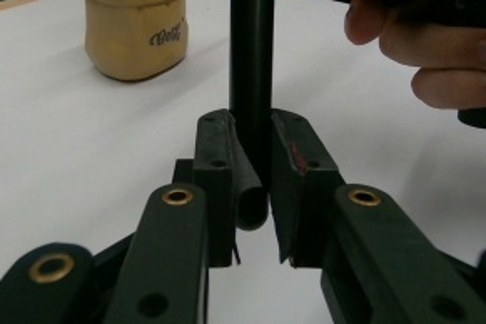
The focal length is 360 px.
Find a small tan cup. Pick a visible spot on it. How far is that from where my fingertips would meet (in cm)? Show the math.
Where the fingertips would meet: pixel (245, 148), depth ≈ 11.4 cm
Small tan cup: pixel (136, 17), depth ≈ 25.5 cm
Forward = object depth - fingertip depth = 25.5 - 11.4 = 14.1 cm
Right of the fingertips ≈ -6.5 cm
Down from the fingertips ≈ -8.2 cm
Total distance = √(forward² + right² + down²) = √(14.1² + (-6.5)² + (-8.2)²) = 17.6 cm
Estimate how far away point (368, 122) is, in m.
0.252
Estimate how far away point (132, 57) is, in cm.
27.0
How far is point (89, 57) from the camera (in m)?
0.291
